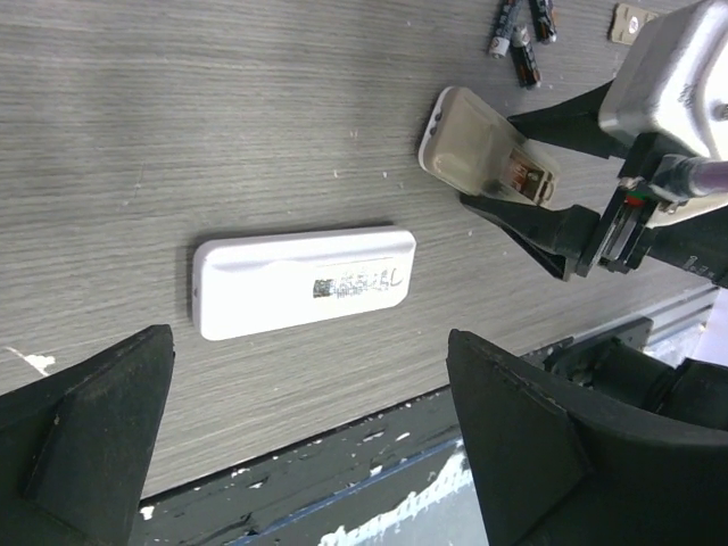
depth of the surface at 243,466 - 0.298 meters
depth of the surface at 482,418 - 0.119 meters
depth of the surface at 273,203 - 0.244 meters
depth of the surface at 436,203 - 0.318 meters
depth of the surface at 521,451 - 0.098 meters
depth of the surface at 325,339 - 0.301 meters
